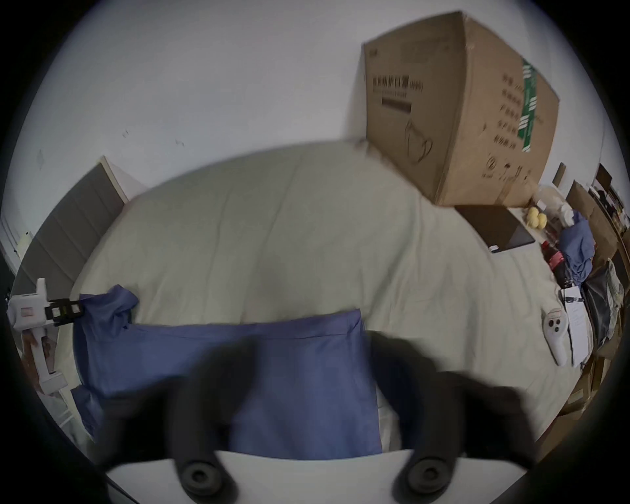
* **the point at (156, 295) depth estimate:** 26.0 cm
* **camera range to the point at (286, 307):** 24.6 cm
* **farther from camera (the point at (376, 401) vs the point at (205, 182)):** the point at (205, 182)
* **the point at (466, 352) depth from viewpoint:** 17.8 cm
